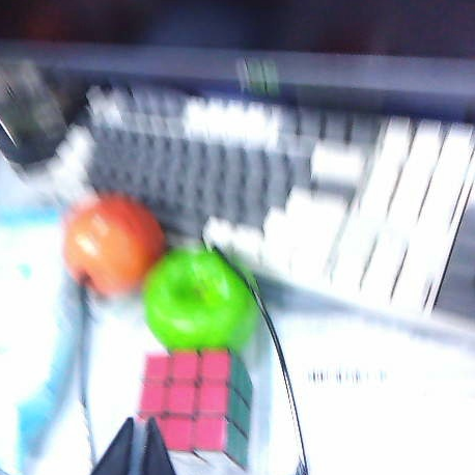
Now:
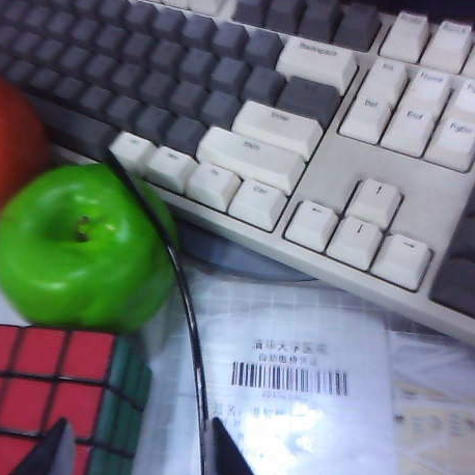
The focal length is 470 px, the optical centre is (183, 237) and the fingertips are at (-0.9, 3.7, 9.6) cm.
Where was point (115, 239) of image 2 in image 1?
[221, 294]
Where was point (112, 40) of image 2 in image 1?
[196, 161]
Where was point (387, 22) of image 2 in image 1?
[383, 124]
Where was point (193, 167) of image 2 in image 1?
[262, 242]
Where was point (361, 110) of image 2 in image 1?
[372, 190]
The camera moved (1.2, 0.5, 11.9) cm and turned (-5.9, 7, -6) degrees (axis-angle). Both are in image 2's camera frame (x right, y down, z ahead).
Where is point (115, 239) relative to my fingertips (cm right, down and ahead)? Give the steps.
In image 1: (221, 294)
Lens distortion: small
Without the rotation = (221, 294) rotated by (5.9, -7, 6) degrees = (160, 246)
Disparity in x = 160 - 115 = 45 px
Pixels from centre = 160 - 183 = -23 px
Depth = (focal length * move right - pixels from centre * move ahead) / disparity = (470 * 1.2 - (-23) * 11.9) / 45 = (564 - (-273.7)) / 45 = 837.7 / 45 = 18.6 cm
Right of the camera = (x - centre x) * depth / focal length = (115 - 183) * 18.6 / 470 = -2.7 cm
Down from the camera = (y - centre y) * depth / focal length = (239 - 237) * 18.6 / 470 = 0.1 cm
From the fingertips = (right, down, depth) - fingertips = (-2.7, 0.1, 18.6) - (-0.9, 3.7, 9.6) = (-1.8, -3.6, 9.0) cm
Between the fingers? no
